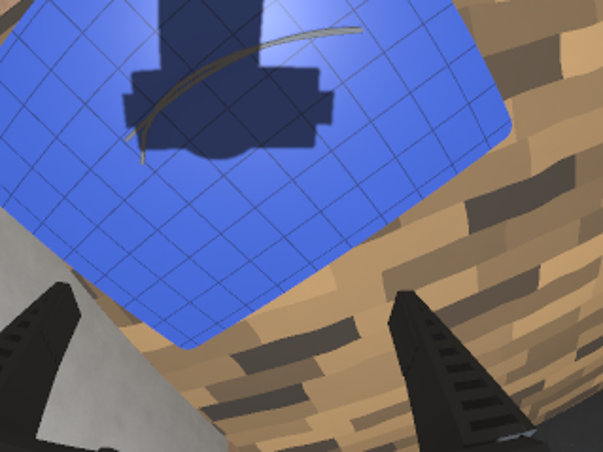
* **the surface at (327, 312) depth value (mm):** 500
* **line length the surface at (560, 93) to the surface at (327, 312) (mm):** 386
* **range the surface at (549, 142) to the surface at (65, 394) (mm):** 837
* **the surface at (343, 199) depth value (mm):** 414
